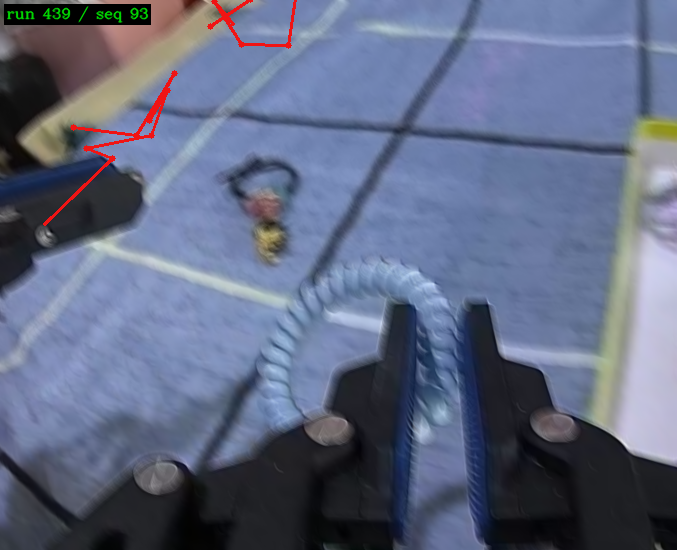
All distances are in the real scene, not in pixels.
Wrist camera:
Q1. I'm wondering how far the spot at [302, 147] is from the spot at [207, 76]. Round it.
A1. Roughly 7in

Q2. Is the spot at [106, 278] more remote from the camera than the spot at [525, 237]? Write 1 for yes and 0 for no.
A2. 1

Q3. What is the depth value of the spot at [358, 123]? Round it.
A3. Roughly 15in

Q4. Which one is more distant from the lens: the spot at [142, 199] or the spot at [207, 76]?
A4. The spot at [207, 76]

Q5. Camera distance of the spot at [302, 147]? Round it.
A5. Roughly 15in

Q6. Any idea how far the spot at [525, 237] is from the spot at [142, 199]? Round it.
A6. Roughly 7in

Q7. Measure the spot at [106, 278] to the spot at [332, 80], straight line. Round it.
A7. Roughly 10in

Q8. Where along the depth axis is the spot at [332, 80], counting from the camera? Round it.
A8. Roughly 17in

